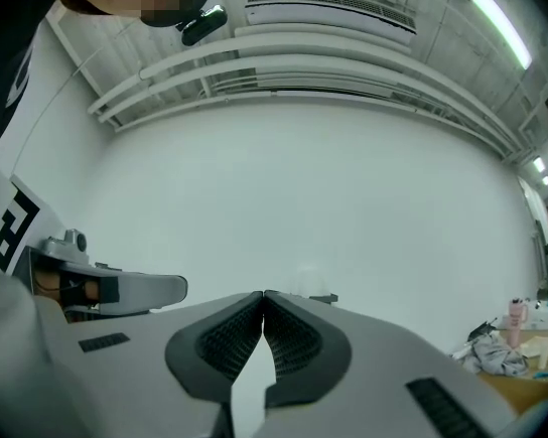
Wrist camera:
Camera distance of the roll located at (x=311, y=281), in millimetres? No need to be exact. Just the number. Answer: 600
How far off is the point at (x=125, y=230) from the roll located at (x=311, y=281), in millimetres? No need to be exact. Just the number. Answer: 1109
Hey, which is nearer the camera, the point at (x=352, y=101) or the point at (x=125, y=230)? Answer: point at (x=125, y=230)
